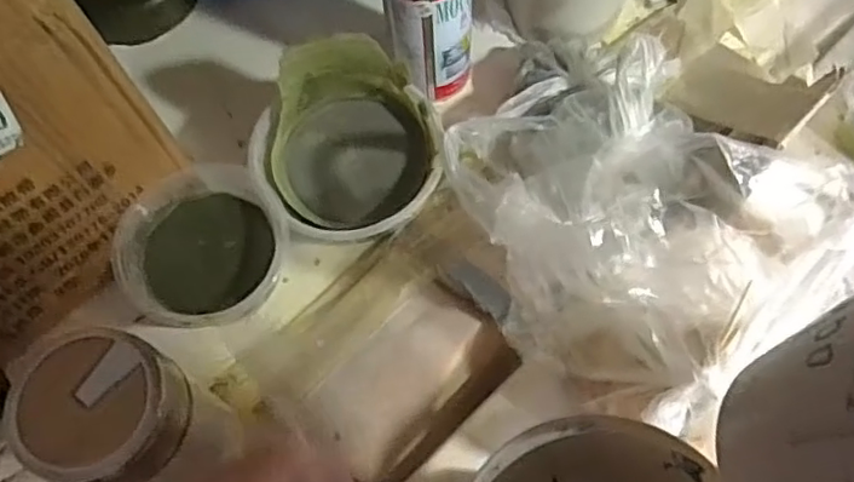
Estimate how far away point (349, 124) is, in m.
0.47
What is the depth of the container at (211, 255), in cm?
50.2
